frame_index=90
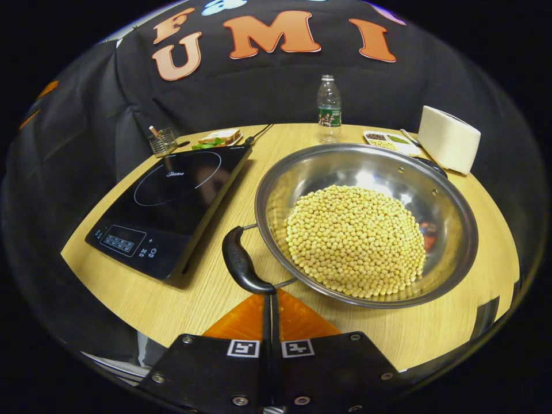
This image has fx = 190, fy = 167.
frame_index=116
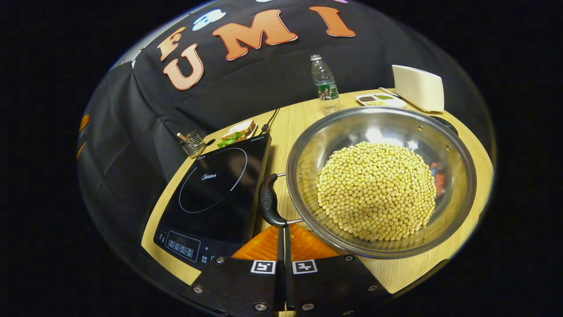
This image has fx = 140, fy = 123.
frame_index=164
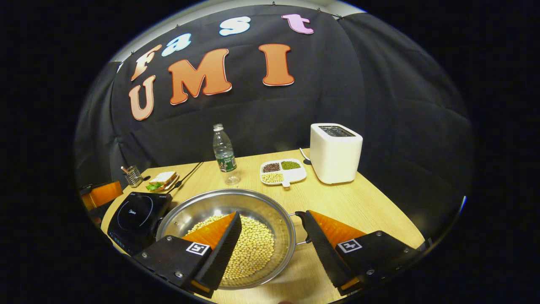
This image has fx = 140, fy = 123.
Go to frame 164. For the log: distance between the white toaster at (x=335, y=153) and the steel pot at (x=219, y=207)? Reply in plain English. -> A straight line from the white toaster at (x=335, y=153) to the steel pot at (x=219, y=207) would be 335 mm long.
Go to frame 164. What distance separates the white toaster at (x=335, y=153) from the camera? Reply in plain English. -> The camera's distance to the white toaster at (x=335, y=153) comes out to 330 mm.
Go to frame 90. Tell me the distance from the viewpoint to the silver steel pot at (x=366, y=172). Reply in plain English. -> The silver steel pot at (x=366, y=172) has a depth from the camera of 290 mm.
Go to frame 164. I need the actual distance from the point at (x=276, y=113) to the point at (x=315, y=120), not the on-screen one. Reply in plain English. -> A straight line from the point at (x=276, y=113) to the point at (x=315, y=120) would be 215 mm long.
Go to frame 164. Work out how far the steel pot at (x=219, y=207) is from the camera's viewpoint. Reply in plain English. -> The steel pot at (x=219, y=207) lies at roughly 297 mm from the camera.
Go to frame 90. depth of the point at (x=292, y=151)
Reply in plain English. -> The estimated depth of the point at (x=292, y=151) from the camera is 460 mm.
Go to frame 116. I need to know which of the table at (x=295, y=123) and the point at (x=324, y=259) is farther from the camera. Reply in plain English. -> Of the pair the table at (x=295, y=123) and the point at (x=324, y=259), the one farther out is the table at (x=295, y=123).
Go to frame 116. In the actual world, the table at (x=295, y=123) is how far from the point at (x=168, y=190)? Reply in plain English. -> The actual distance between the table at (x=295, y=123) and the point at (x=168, y=190) is close to 564 mm.
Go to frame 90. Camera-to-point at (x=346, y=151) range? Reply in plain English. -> The range from the camera to the point at (x=346, y=151) is 284 mm.
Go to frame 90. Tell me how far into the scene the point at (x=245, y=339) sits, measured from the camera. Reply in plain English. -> Measured from the camera, the point at (x=245, y=339) is 73 mm away.
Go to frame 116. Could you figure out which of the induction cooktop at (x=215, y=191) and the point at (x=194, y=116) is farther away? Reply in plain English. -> Of the induction cooktop at (x=215, y=191) and the point at (x=194, y=116), the more remote from the camera is the point at (x=194, y=116).
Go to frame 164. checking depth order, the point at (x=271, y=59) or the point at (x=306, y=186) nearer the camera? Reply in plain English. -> Of the point at (x=271, y=59) and the point at (x=306, y=186), the lower depth value goes to the point at (x=306, y=186).
